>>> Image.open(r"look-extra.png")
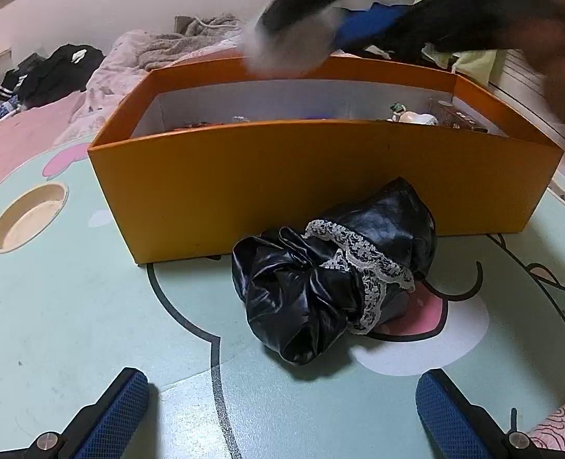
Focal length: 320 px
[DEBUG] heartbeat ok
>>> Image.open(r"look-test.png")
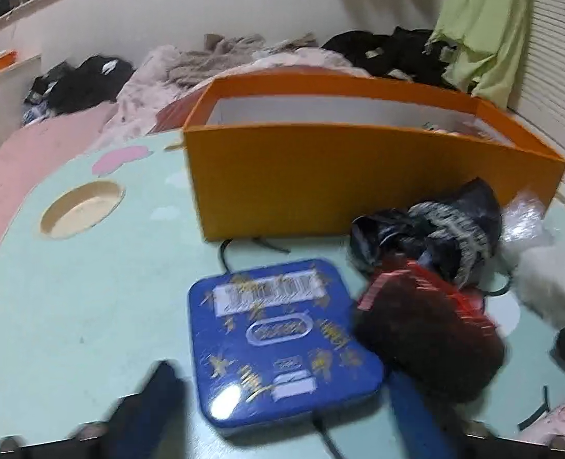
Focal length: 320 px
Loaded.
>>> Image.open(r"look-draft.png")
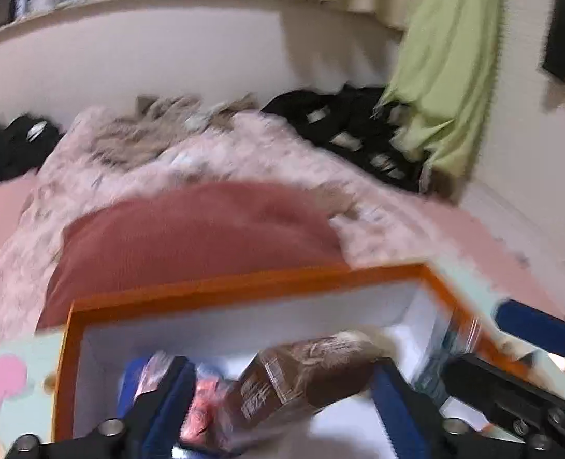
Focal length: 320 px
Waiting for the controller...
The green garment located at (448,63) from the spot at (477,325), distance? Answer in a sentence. The green garment located at (448,63) and the spot at (477,325) are 90.4 centimetres apart.
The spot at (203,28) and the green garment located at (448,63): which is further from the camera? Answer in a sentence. Between the spot at (203,28) and the green garment located at (448,63), the greater distance from the camera belongs to the spot at (203,28).
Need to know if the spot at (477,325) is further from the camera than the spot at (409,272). No.
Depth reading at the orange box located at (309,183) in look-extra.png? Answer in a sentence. From where the picture was taken, the orange box located at (309,183) in look-extra.png is about 13.2 centimetres away.
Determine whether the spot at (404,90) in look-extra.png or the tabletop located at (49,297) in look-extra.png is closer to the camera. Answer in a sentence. Between the spot at (404,90) in look-extra.png and the tabletop located at (49,297) in look-extra.png, the one that comes first in depth is the tabletop located at (49,297) in look-extra.png.
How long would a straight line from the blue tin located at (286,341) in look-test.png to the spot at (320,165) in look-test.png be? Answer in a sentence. As the crow flies, the blue tin located at (286,341) in look-test.png to the spot at (320,165) in look-test.png is 8.6 centimetres.
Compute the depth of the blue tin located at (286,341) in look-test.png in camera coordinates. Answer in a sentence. The distance from the camera to the blue tin located at (286,341) in look-test.png is 10.4 centimetres.
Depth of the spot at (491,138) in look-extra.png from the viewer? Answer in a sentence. The camera is separated from the spot at (491,138) in look-extra.png by 12.1 centimetres.
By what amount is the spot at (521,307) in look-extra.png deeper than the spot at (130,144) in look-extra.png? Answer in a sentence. The extra depth of the spot at (521,307) in look-extra.png over the spot at (130,144) in look-extra.png is 2.6 centimetres.
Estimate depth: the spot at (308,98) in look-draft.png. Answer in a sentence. The camera is separated from the spot at (308,98) in look-draft.png by 113.4 centimetres.
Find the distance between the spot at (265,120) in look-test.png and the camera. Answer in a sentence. The estimated depth of the spot at (265,120) in look-test.png from the camera is 25.1 centimetres.
